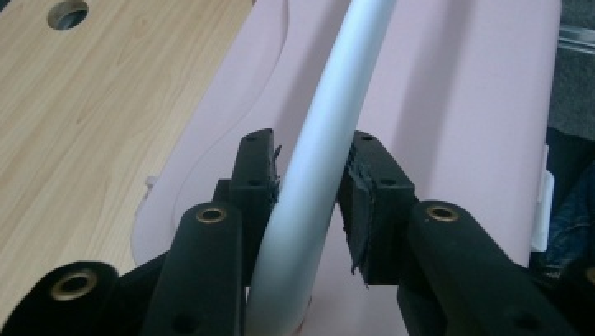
Find a white handle. Give the pixel, then the depth in cm. If something is missing from the image, reply absent.
(313, 175), 9.1 centimetres
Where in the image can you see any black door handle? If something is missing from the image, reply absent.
absent
